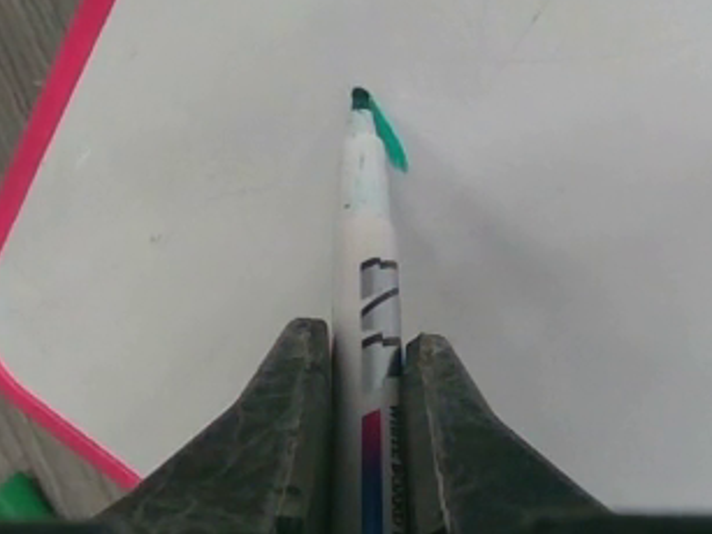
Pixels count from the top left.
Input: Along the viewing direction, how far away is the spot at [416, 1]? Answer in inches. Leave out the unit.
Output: 6.8
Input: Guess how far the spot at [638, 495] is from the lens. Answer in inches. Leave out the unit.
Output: 7.7
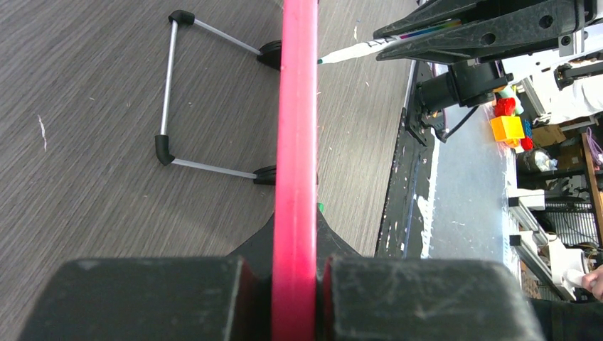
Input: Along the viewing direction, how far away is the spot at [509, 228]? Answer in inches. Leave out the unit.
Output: 32.0
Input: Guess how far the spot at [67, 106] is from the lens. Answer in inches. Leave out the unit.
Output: 8.9
